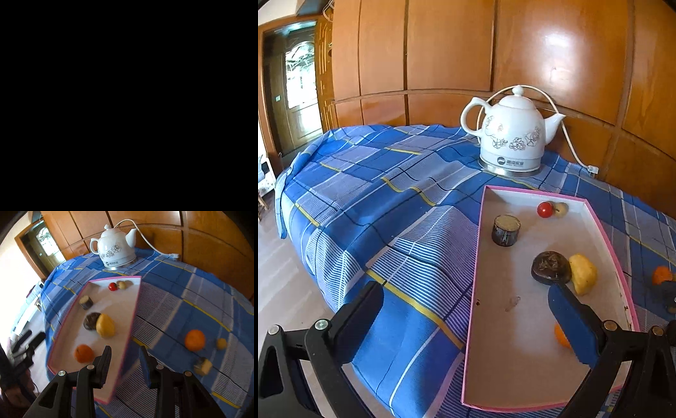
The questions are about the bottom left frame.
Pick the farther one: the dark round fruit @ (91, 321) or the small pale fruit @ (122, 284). small pale fruit
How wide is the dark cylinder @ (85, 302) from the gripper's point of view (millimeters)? 34
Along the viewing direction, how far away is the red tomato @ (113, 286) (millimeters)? 261
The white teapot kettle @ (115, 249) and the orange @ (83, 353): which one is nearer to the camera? orange
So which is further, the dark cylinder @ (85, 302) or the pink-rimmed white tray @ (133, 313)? dark cylinder
